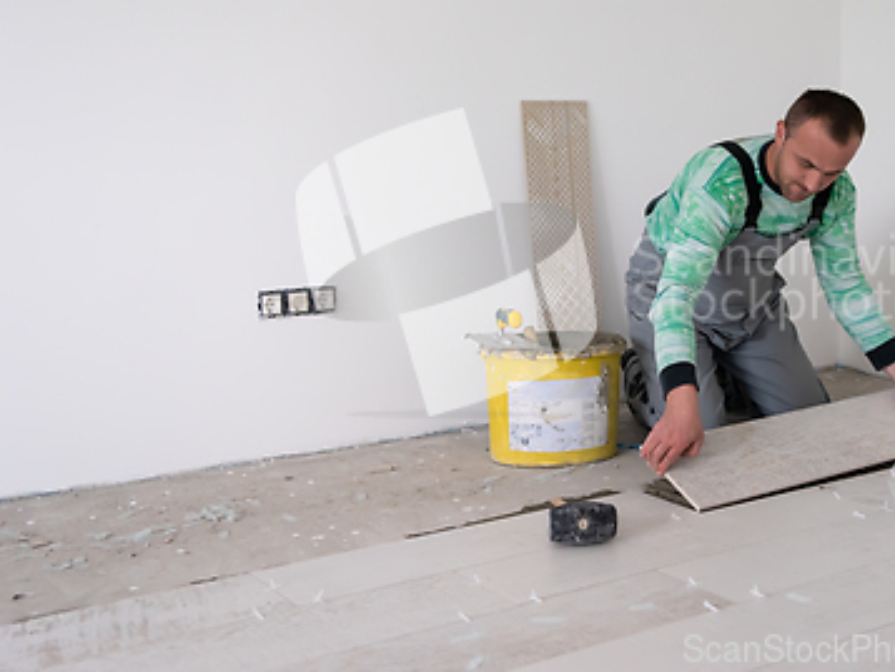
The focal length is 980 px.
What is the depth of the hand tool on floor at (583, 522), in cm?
200.2
